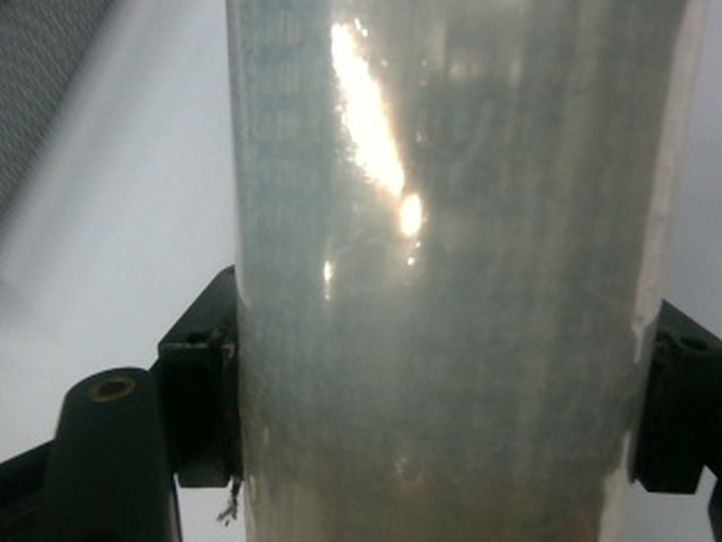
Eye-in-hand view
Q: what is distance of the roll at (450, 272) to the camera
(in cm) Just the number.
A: 5.9
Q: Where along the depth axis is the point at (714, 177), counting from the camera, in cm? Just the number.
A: 18.0
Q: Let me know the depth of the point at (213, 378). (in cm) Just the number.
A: 7.5
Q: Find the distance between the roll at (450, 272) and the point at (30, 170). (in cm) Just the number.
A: 27.6
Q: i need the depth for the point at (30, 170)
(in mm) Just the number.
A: 257
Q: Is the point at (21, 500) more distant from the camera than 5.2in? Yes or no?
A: no
